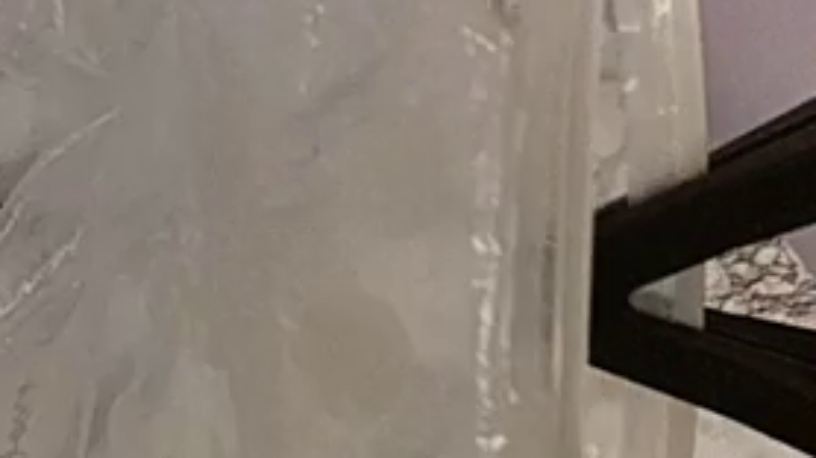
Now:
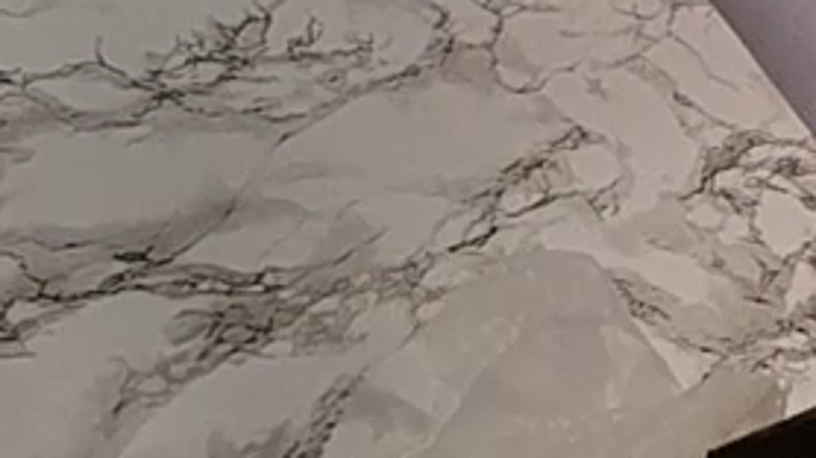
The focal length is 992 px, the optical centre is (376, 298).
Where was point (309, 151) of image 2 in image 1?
[131, 89]
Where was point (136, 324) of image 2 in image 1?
out of view
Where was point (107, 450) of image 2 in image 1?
out of view
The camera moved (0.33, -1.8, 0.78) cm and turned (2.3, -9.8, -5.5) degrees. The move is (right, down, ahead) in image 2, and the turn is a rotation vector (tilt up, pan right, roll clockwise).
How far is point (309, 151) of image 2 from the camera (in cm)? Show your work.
In image 1: (131, 89)
Lens distortion: too large to triangulate
Depth ≈ 46.1 cm
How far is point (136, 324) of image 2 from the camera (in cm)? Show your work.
In image 1: out of view, so can't triangulate
Depth ≈ 38.9 cm
